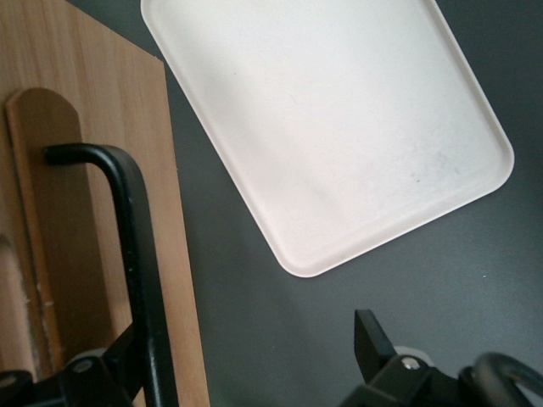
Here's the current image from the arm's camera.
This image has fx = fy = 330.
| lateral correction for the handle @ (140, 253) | 3.8cm to the left |
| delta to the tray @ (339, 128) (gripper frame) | 7.9cm to the right / 10.9cm up / 21.8cm forward |
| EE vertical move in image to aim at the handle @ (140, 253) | Up |
